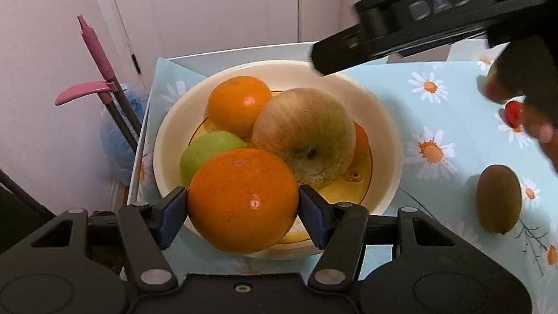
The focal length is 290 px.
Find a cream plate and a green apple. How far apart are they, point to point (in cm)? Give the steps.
Cream plate: pixel (283, 75), depth ≈ 29.8 cm
Green apple: pixel (210, 144), depth ≈ 20.0 cm
Difference in the image plane ≈ 9.0 cm
Depth difference = 29.8 - 20.0 = 9.8 cm
Straight-line distance = √(difference in the image plane² + depth difference²) = √(9.0² + 9.8²) = 13.3 cm
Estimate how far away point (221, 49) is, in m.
1.299
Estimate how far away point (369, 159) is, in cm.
23.5
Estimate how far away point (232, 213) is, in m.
0.121
